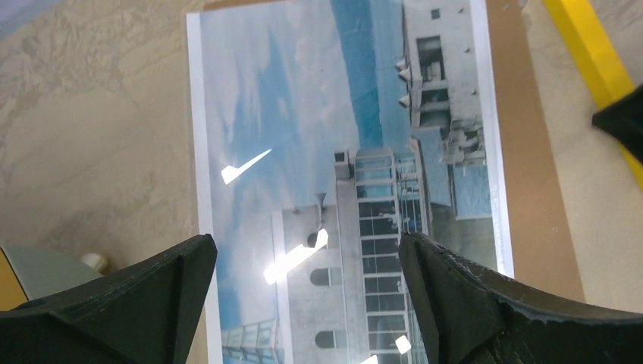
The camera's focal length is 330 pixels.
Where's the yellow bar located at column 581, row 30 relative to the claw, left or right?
right
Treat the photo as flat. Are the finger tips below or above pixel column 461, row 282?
above
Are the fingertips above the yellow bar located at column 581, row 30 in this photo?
no
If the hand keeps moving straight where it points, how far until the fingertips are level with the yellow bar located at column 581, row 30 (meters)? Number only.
0.21
